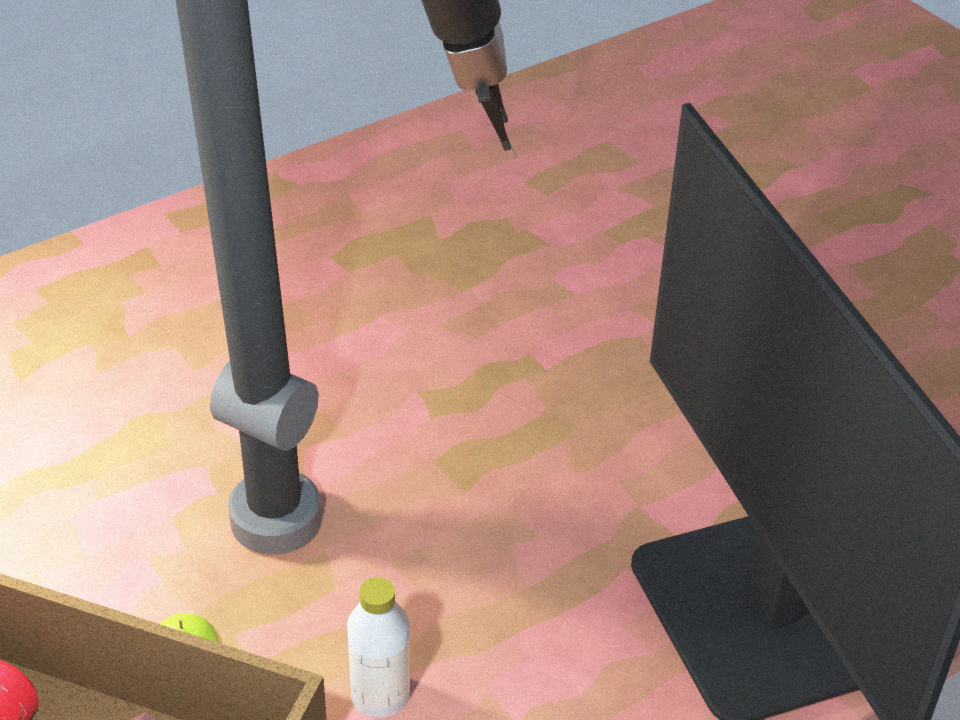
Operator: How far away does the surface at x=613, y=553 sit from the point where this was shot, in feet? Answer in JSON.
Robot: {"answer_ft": 5.2}
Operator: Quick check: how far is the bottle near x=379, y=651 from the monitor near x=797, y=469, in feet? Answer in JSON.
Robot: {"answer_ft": 1.3}
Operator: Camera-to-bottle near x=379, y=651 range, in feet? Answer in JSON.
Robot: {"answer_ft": 4.5}
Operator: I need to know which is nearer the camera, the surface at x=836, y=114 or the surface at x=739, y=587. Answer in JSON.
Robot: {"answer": "surface at x=739, y=587"}
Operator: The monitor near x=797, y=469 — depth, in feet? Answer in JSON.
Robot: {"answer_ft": 4.5}
